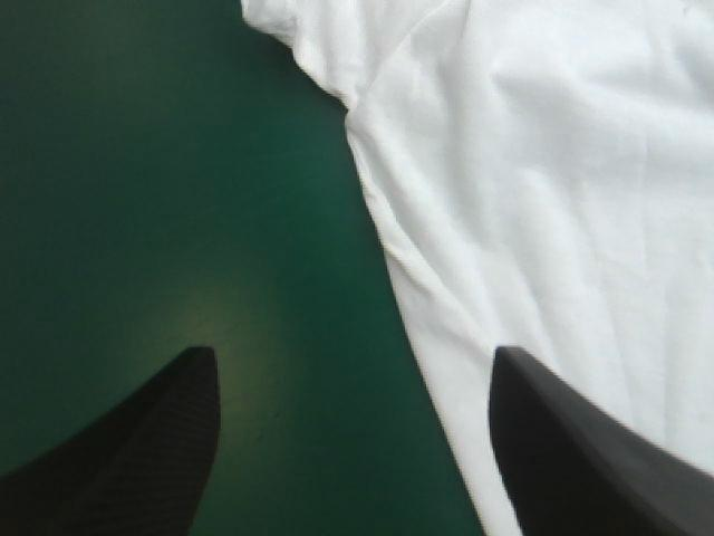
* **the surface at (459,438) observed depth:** 248 mm
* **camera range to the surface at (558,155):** 241 mm
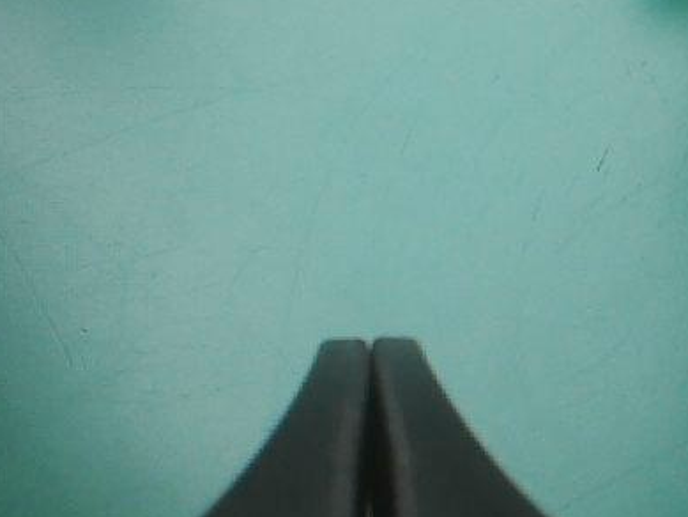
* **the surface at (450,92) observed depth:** 495 mm
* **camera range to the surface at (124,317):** 432 mm
